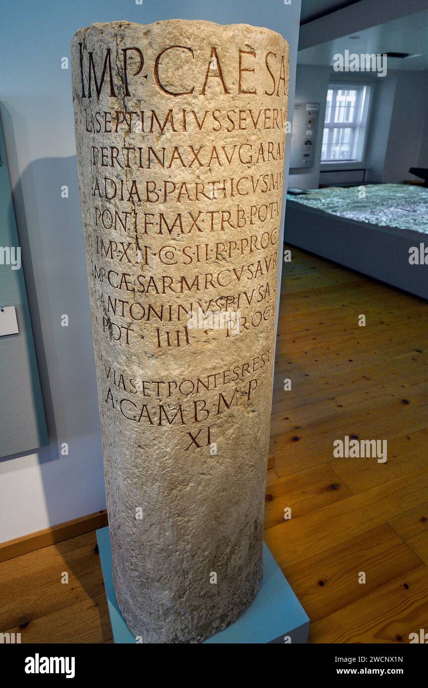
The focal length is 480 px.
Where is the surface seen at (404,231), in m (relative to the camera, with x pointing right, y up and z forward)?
(2.18, 1.29, 5.46)

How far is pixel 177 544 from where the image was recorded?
154 cm

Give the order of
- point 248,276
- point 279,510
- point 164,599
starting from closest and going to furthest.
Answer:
1. point 248,276
2. point 164,599
3. point 279,510

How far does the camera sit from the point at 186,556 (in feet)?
5.14

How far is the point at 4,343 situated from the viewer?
73.1 inches

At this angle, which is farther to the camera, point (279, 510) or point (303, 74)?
point (303, 74)

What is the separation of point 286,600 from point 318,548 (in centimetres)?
52

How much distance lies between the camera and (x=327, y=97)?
9.79m

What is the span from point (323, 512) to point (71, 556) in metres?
1.29

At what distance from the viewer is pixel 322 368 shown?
389 centimetres

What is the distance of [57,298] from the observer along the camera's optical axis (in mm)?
1926

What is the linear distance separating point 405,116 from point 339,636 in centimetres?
1171

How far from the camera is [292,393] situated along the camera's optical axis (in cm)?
355

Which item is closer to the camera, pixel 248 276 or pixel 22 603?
pixel 248 276

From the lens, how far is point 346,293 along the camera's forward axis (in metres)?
5.55

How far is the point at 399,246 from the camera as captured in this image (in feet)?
17.8

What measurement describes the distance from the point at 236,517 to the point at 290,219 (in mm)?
6369

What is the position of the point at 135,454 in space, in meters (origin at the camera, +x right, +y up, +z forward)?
(-0.24, -0.33, 1.44)

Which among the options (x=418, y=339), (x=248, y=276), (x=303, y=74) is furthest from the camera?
(x=303, y=74)

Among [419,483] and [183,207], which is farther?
[419,483]

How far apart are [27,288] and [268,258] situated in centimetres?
101

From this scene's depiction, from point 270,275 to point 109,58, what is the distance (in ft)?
2.27

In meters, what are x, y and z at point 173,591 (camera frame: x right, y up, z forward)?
(-0.14, -0.84, 1.61)
